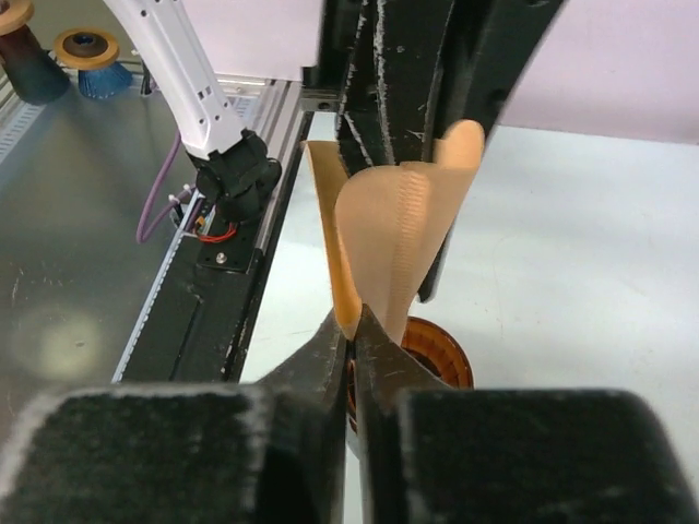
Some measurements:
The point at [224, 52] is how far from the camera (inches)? 30.0 in
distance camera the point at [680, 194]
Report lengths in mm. 651 mm
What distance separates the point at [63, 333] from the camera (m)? 0.533 m
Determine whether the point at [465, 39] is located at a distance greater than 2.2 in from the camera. yes
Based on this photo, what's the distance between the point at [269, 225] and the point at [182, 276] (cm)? 13.8 cm
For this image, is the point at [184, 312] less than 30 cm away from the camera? no
